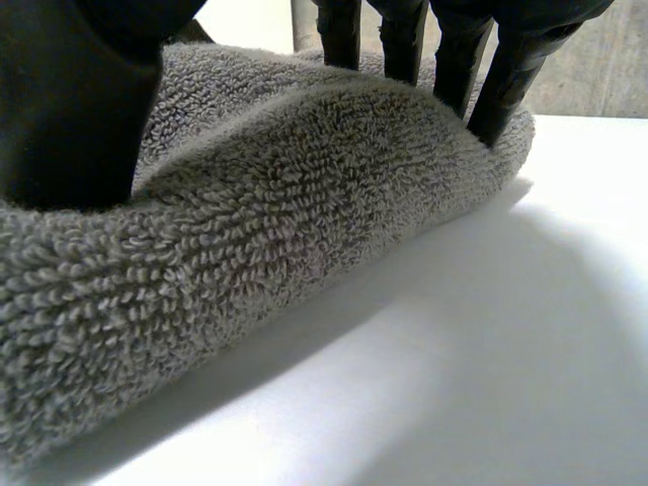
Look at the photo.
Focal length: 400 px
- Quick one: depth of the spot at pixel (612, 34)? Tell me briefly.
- The distance from the camera to the spot at pixel (612, 34) is 467 millimetres.
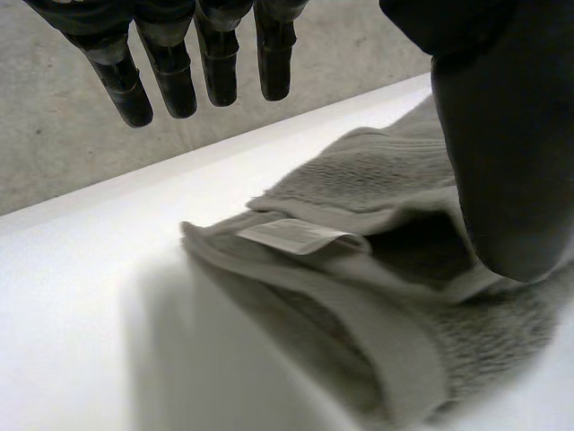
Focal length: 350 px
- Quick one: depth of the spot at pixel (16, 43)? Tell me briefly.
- The distance from the camera to the spot at pixel (16, 43) is 487 millimetres.
